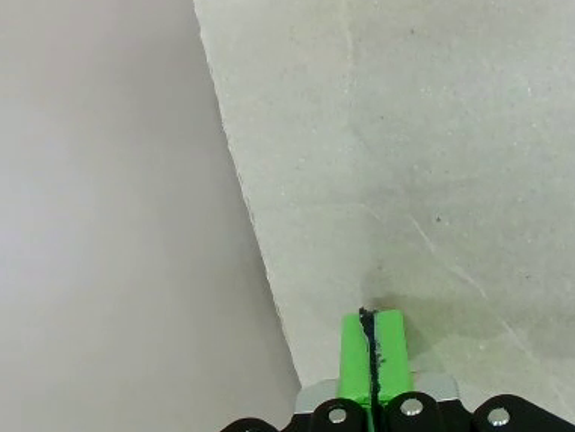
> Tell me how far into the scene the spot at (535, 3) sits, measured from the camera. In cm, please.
~10.9 cm
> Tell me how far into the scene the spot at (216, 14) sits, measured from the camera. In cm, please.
~16.3 cm
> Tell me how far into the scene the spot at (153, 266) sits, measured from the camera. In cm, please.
~23.8 cm
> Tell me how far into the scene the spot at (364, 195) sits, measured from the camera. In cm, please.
~15.3 cm
